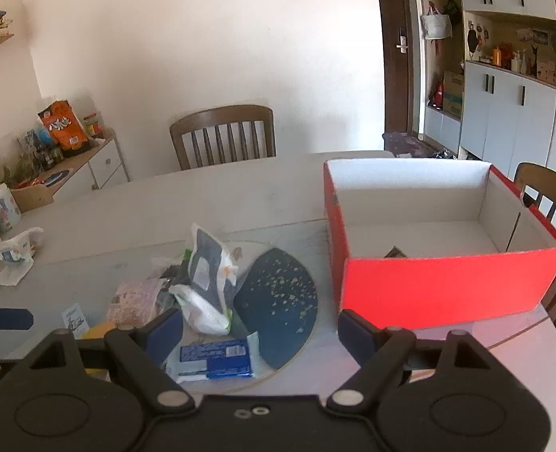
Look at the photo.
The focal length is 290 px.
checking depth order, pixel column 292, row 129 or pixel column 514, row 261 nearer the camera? pixel column 514, row 261
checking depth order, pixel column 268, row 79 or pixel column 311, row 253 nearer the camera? pixel column 311, row 253
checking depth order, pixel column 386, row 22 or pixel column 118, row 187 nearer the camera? pixel column 118, row 187
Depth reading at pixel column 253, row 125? roughly 1.246 metres
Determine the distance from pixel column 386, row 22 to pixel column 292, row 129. roughly 2.172 metres
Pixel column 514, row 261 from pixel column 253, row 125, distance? roughly 1.178 metres
